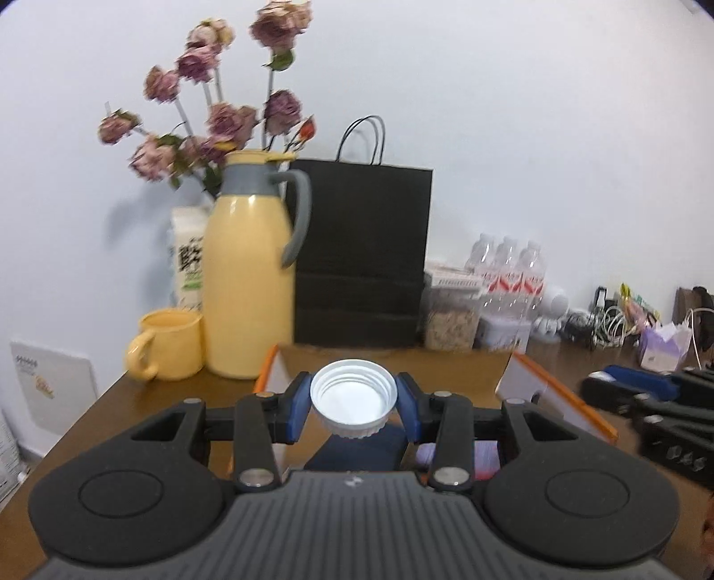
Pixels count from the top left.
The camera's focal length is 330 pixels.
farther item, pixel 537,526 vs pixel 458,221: pixel 458,221
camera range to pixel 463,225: 679 mm
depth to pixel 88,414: 287 mm
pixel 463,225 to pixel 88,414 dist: 742 mm
